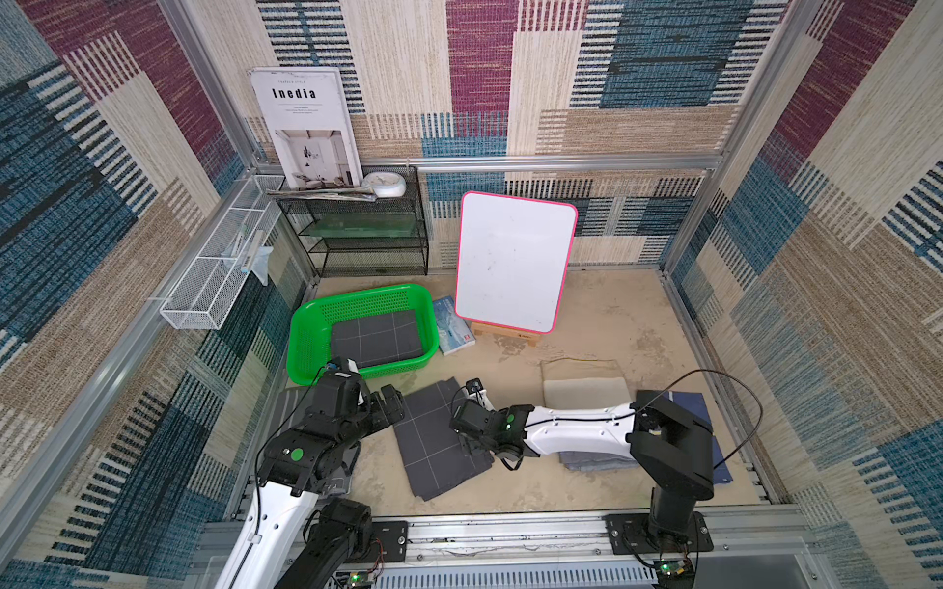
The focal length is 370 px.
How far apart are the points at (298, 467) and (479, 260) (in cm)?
63.3
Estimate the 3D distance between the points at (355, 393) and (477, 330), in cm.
53.2
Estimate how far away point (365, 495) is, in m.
0.81
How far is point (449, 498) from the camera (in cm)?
80.2
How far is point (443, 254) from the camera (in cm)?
121.6
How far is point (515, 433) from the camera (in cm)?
60.8
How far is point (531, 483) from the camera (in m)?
0.82
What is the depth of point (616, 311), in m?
1.12
